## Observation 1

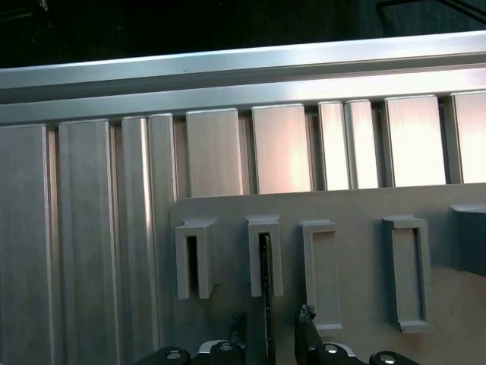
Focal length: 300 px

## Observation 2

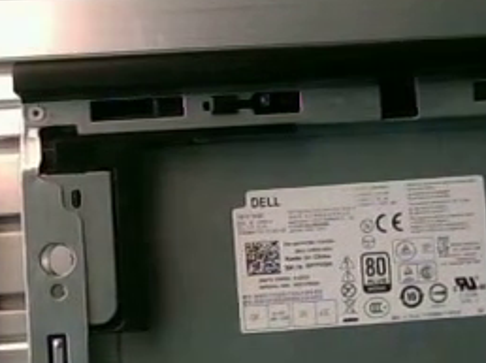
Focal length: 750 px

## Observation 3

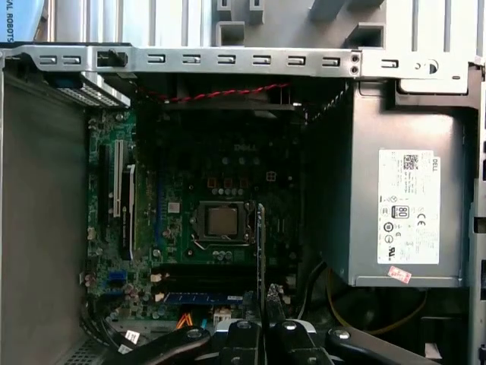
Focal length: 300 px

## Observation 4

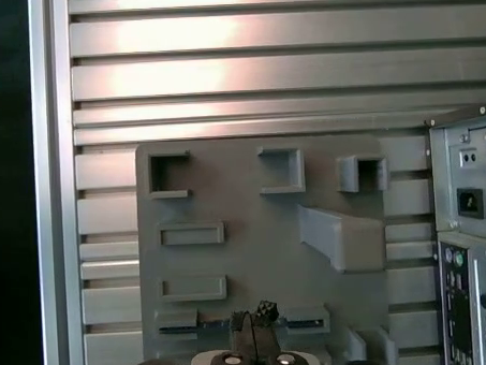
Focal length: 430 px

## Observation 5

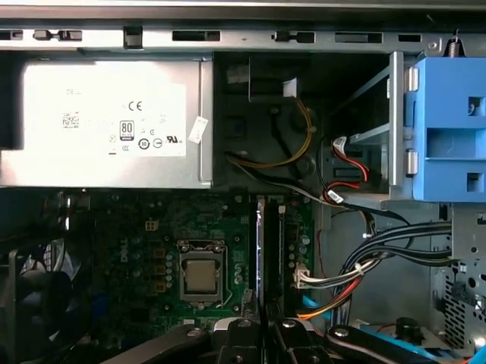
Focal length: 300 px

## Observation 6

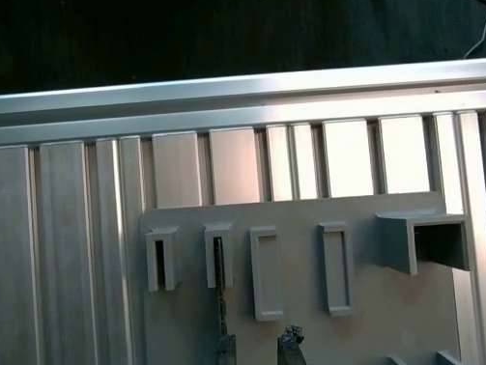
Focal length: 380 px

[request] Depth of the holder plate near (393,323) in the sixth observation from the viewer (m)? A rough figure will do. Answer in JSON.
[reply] {"value_m": 0.26}
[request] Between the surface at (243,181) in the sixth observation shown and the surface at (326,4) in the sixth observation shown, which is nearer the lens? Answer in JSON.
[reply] {"value": "surface at (243,181) in the sixth observation shown"}
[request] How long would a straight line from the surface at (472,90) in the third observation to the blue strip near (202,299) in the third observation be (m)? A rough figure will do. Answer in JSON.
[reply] {"value_m": 0.30}
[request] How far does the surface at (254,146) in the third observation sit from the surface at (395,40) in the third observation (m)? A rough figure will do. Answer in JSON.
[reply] {"value_m": 0.21}
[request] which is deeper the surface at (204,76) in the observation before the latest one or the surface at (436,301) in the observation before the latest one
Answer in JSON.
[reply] {"value": "surface at (436,301) in the observation before the latest one"}
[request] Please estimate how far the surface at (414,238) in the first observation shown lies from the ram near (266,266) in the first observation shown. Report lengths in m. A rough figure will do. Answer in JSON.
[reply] {"value_m": 0.08}
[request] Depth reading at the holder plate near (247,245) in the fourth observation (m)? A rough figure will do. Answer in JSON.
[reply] {"value_m": 0.38}
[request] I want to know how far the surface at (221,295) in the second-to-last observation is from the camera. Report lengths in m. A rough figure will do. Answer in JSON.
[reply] {"value_m": 0.32}
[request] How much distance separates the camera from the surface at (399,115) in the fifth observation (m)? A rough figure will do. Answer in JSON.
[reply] {"value_m": 0.17}
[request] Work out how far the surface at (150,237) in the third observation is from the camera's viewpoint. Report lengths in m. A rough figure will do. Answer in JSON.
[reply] {"value_m": 0.32}
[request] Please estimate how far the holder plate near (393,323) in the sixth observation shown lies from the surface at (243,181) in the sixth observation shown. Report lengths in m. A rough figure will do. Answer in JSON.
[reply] {"value_m": 0.14}
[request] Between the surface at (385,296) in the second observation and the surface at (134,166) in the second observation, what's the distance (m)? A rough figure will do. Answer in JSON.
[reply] {"value_m": 0.08}
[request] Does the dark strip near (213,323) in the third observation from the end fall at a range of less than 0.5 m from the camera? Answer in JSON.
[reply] {"value": true}
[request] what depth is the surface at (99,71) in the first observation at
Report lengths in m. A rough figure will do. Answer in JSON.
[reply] {"value_m": 0.18}
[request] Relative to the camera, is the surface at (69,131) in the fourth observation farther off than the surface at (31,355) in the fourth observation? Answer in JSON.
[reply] {"value": false}
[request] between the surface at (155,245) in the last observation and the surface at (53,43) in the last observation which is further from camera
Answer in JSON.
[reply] {"value": "surface at (53,43) in the last observation"}
